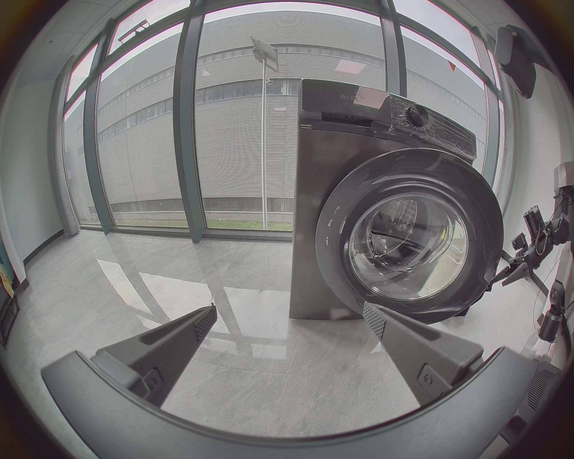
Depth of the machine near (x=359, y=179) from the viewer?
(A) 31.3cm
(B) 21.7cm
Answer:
A
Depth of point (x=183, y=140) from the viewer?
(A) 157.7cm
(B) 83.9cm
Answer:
B
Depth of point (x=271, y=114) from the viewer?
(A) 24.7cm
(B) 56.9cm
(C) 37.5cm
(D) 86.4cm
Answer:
D
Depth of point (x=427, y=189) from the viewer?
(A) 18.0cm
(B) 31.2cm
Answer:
B
